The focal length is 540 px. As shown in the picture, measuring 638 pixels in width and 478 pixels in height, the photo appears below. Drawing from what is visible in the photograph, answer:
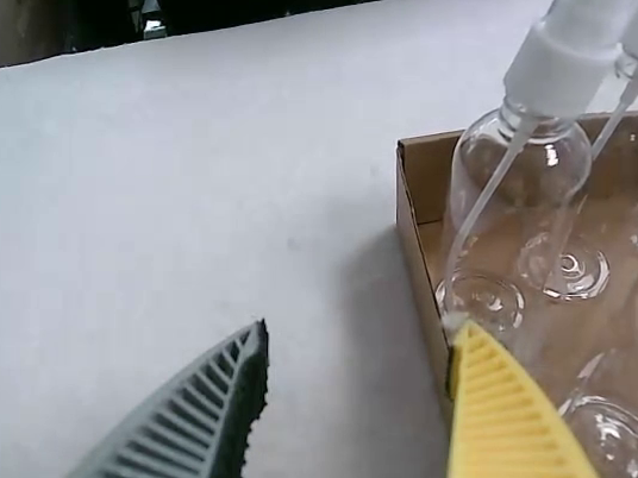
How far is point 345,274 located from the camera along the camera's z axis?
25.1 centimetres

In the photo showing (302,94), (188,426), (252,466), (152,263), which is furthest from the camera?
(302,94)

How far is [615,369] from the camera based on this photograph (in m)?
0.209

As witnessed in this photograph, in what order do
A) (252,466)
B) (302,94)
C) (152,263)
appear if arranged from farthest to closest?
(302,94)
(152,263)
(252,466)

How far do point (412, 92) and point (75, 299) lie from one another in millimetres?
230

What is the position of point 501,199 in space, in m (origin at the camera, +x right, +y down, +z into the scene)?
(0.061, -0.013, 0.182)

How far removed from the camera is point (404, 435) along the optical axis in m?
0.199

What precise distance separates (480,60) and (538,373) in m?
0.226

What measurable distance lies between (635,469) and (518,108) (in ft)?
0.423

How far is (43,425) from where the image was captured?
0.698 feet

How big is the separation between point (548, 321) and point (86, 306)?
0.206m

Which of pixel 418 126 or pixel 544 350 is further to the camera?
pixel 418 126

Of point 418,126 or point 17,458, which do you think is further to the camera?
point 418,126

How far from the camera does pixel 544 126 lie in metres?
0.165

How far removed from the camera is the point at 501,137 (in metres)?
0.173

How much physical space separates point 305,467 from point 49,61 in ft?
1.183

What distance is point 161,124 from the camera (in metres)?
0.341

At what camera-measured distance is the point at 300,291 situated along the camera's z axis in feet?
0.806

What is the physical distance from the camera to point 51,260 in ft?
0.890

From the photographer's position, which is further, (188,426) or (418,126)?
(418,126)

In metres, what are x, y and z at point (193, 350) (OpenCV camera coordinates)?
(-0.054, 0.048, 0.230)

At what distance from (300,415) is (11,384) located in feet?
0.413

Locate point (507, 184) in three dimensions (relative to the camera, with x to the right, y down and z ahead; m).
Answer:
(0.062, -0.018, 0.179)
